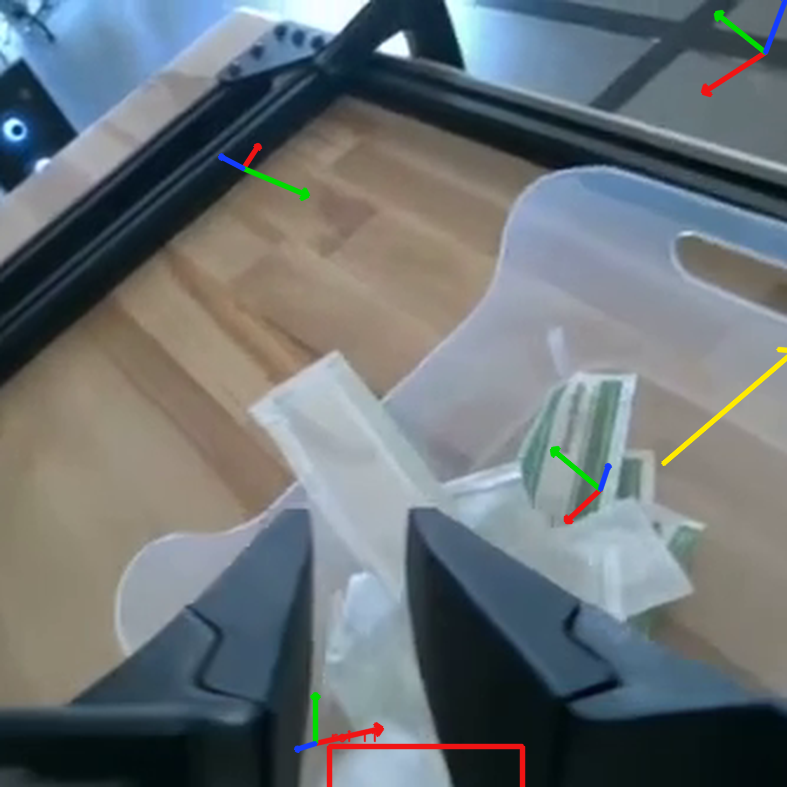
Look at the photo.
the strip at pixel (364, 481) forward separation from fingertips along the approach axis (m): 0.118
